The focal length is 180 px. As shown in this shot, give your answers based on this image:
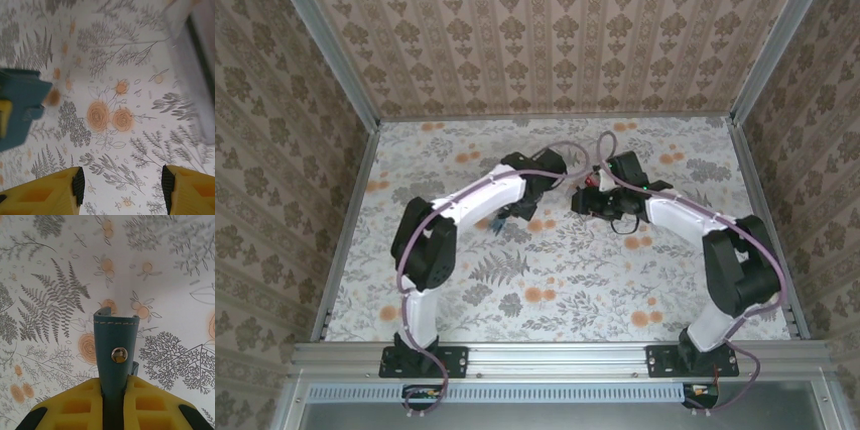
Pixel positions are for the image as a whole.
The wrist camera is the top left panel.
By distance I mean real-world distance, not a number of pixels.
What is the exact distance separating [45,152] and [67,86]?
0.436 ft

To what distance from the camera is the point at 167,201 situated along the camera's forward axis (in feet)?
0.274

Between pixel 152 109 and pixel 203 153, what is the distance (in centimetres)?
6.3

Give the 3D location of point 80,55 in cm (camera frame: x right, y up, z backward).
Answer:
(-3.9, 7.7, -25.8)

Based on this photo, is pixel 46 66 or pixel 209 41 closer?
pixel 209 41

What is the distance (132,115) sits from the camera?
199mm

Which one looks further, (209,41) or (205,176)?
(209,41)

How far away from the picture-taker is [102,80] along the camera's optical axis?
0.752 feet

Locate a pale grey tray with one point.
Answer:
(200, 76)

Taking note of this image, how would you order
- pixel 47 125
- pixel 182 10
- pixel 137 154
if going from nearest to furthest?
pixel 182 10 → pixel 137 154 → pixel 47 125

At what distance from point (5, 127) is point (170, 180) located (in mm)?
175

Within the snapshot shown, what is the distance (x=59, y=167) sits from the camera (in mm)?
299

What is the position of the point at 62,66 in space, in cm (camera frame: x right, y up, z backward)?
(-7.3, 6.6, -28.9)

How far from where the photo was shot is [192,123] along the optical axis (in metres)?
0.155

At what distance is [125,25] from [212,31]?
0.123 m

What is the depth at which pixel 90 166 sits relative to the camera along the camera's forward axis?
0.247 metres

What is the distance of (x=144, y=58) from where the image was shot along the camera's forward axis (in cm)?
18.7

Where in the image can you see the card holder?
[17,107]

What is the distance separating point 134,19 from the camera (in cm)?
19.6
